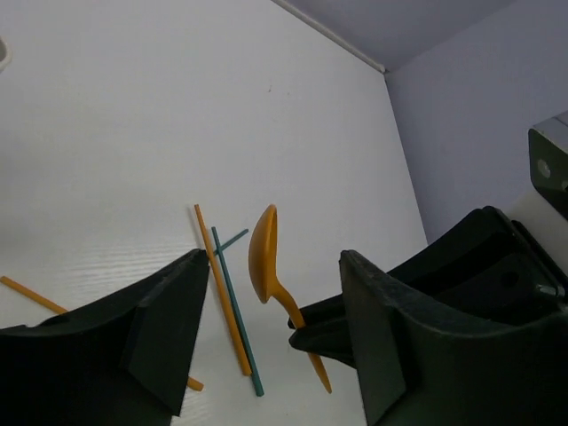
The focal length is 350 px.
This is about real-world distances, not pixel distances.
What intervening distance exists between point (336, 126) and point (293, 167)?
0.574ft

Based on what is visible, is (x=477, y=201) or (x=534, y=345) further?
(x=477, y=201)

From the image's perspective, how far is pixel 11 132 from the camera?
0.885 feet

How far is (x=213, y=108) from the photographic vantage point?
0.431 m

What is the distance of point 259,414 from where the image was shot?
0.363 metres

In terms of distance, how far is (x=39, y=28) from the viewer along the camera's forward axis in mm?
307

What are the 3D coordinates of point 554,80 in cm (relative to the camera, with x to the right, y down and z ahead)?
(54.0, -27.8, 69.3)

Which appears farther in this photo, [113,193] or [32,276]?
[113,193]

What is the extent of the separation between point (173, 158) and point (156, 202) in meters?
0.057

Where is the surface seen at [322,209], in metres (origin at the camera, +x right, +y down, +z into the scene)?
(0.056, -0.013, 0.537)

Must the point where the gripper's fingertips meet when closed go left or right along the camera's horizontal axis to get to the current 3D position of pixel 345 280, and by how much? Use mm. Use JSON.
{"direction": "right", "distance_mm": 30}

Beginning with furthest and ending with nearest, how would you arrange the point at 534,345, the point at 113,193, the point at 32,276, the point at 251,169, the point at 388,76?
1. the point at 388,76
2. the point at 251,169
3. the point at 113,193
4. the point at 32,276
5. the point at 534,345

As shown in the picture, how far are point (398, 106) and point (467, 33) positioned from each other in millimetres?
218

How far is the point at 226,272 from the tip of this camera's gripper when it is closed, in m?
0.237

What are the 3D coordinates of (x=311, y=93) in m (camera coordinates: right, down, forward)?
(0.044, -0.218, 0.606)

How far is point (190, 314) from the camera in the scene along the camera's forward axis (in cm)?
12.4

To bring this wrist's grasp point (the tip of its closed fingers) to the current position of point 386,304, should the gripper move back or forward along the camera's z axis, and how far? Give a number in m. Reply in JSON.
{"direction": "back", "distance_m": 0.065}

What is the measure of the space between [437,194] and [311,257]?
1.626 feet

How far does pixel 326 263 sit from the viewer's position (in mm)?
510

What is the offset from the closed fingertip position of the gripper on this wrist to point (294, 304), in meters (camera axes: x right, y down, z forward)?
(0.010, 0.029, 0.032)

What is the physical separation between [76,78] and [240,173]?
0.194 meters

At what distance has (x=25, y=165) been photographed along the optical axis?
0.270 meters

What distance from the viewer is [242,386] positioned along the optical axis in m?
0.357

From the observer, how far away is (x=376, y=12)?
28.41 inches

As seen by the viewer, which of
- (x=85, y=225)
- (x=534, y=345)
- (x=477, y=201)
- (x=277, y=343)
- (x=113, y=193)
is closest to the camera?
(x=534, y=345)

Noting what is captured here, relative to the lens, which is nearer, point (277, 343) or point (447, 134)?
point (277, 343)

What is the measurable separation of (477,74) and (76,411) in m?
0.940
